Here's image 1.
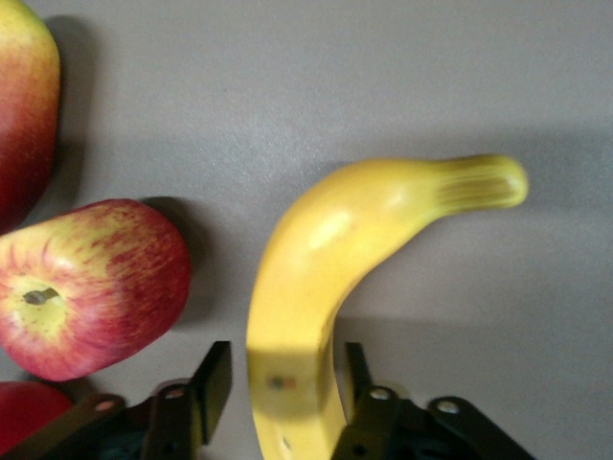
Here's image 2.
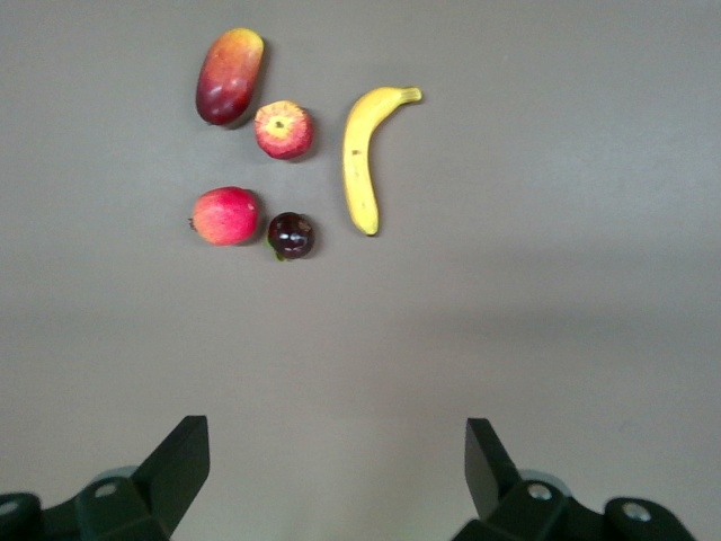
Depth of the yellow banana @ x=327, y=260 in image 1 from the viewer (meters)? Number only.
0.13
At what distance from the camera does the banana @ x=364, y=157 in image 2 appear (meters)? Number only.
0.54
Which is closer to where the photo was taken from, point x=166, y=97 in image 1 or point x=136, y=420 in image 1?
point x=136, y=420 in image 1
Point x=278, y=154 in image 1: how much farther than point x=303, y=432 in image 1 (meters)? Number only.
0.03
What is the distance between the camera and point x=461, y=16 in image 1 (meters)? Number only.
0.14
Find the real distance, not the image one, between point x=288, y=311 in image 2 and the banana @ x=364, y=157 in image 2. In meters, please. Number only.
0.23
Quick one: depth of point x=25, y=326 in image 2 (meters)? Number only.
0.64
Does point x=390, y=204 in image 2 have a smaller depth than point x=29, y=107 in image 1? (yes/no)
No.
